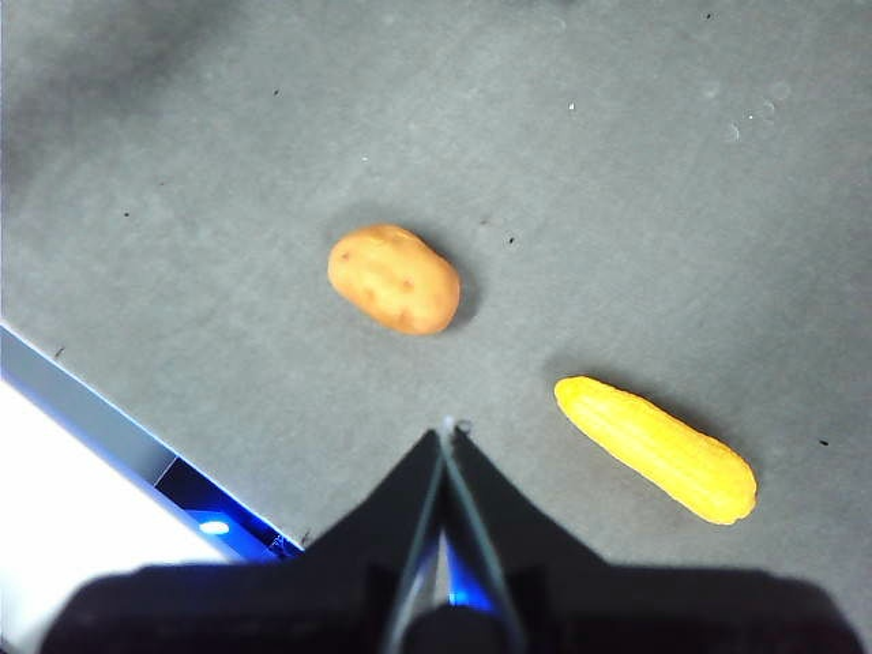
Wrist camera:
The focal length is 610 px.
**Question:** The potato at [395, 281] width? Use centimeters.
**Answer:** About 5.9 cm.

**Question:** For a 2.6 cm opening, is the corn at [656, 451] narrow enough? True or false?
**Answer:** False.

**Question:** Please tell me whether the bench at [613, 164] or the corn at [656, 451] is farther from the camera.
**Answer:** The bench.

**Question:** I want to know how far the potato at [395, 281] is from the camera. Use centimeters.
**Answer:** About 38.3 cm.

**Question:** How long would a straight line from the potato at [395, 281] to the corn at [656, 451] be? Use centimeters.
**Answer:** About 18.9 cm.

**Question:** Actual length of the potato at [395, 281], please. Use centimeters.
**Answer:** About 9.0 cm.

